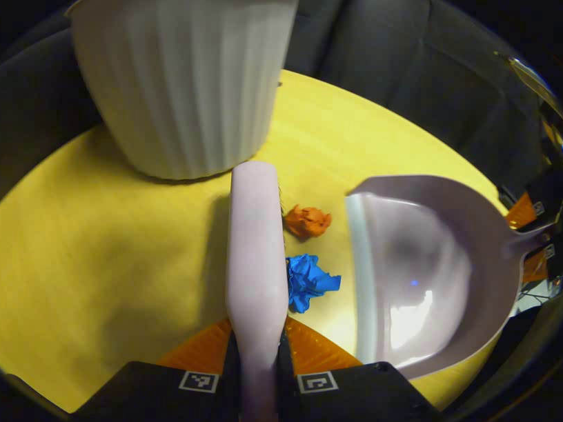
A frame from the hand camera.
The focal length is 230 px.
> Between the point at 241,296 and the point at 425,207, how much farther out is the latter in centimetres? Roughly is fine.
13
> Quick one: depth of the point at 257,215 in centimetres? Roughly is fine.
13
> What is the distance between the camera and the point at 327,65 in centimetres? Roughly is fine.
47
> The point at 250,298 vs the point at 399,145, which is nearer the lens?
point at 250,298
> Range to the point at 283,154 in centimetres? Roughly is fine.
24
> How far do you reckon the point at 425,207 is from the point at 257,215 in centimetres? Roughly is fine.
22
